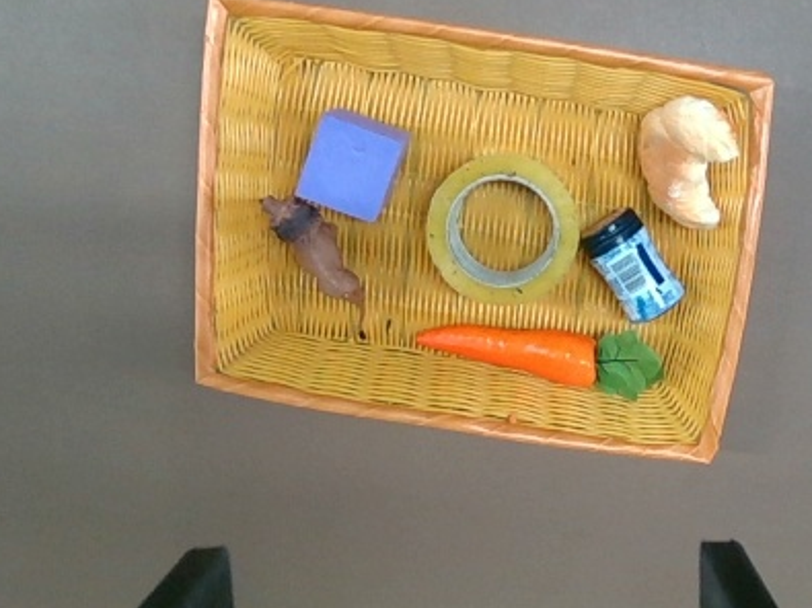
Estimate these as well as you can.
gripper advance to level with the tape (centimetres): 44.0
